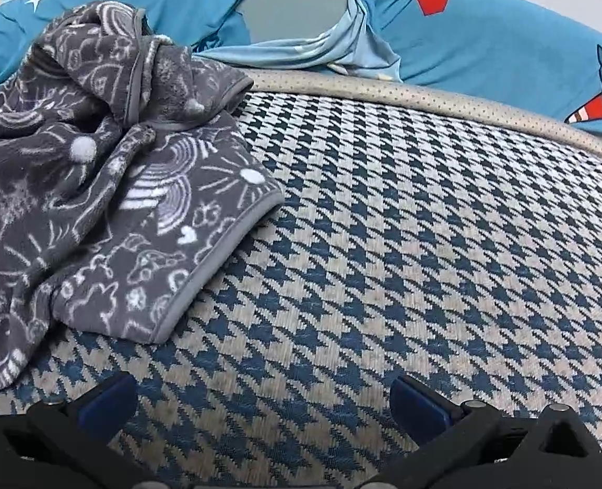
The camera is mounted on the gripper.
need distance the surface at (4, 165) to the surface at (163, 360)
Use inches. Format: JSON
Answer:
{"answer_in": 5.5}
Are the camera and the surface at (535, 302) separated by more than 17 inches? Format: JSON
Answer:
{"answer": false}
How far away does the surface at (388, 20) sit from the point where this was shot in inches? Format: JSON
Answer:
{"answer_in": 15.9}
Depth of the surface at (25, 230) from the viewer in inches? Format: JSON
Answer:
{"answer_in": 7.5}
Compute the depth of the surface at (320, 436) in camera coordinates. Use inches. Format: JSON
Answer:
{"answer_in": 6.4}
